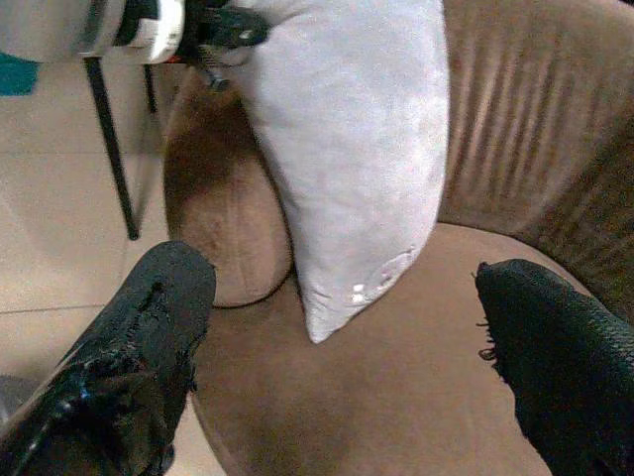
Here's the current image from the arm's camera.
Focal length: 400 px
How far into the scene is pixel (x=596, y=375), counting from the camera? Roughly 2.6 in
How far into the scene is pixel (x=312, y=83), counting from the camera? Roughly 14.3 in
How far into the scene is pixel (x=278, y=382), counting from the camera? Roughly 18.8 in
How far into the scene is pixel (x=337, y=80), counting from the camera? Roughly 14.6 in
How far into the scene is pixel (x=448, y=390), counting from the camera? Roughly 19.2 in
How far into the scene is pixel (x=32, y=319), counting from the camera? Roughly 36.4 in
